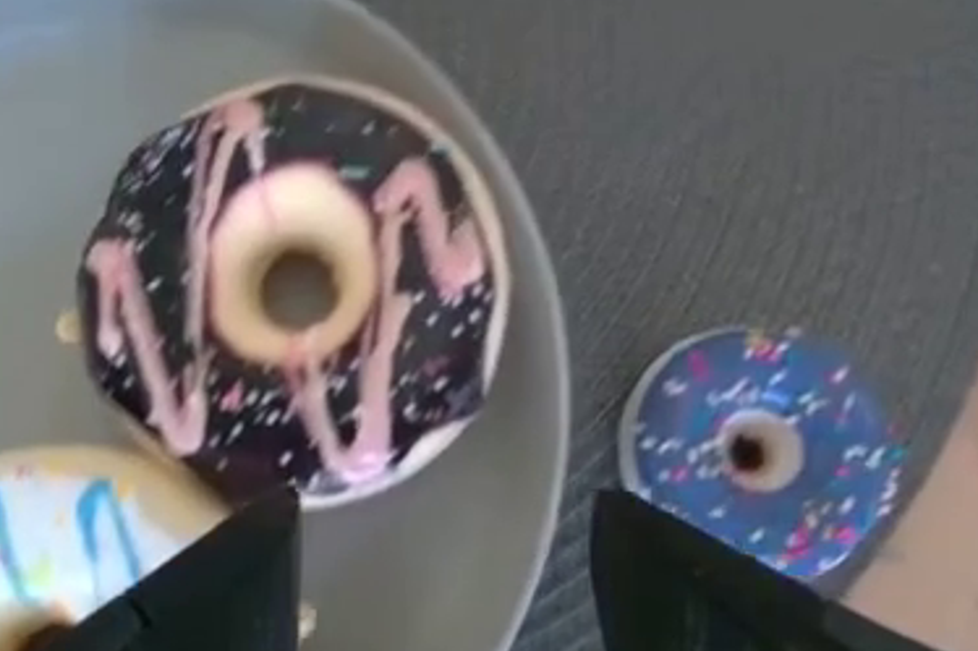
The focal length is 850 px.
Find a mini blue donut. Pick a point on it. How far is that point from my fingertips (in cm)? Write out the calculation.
Where the fingertips would meet: pixel (462, 543), depth ≈ 10.9 cm
Mini blue donut: pixel (759, 450), depth ≈ 16.0 cm
Ahead = object depth − fingertip depth = 16.0 − 10.9 = 5.1 cm
Right of the fingertips ≈ 6.1 cm
Down from the fingertips ≈ -0.9 cm
Straight-line distance = √(ahead² + right² + down²) = √(5.1² + 6.1² + (-0.9)²) = 8.0 cm
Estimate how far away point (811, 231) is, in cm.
18.2
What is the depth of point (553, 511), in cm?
15.2
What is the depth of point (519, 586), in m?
0.152
